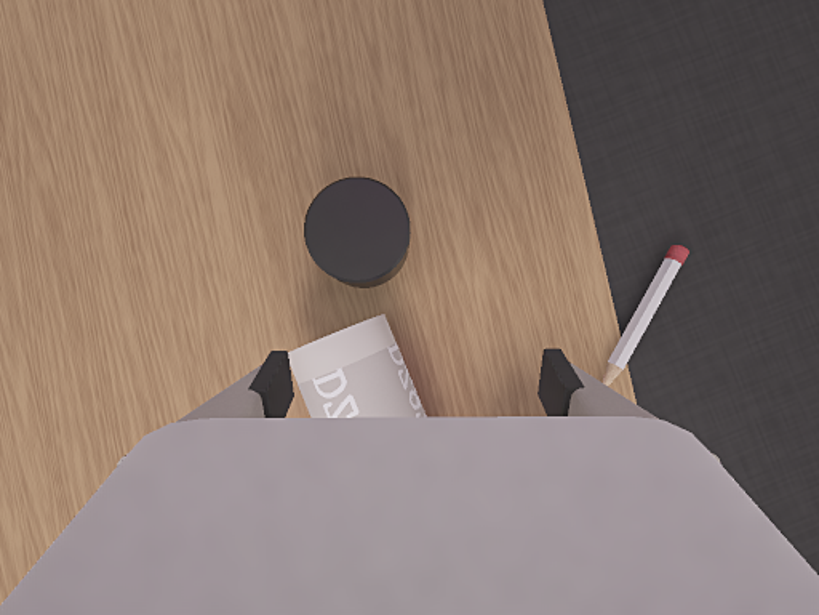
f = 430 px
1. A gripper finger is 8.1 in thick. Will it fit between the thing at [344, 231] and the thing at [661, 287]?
no
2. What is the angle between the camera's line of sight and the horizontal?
~88 deg
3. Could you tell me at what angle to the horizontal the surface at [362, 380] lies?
~15 deg
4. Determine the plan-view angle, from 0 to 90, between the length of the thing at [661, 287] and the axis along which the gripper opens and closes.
~60 deg
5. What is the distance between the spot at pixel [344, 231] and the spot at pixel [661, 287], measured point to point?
~6.7 in
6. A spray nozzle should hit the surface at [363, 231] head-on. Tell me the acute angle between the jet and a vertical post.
~0 deg
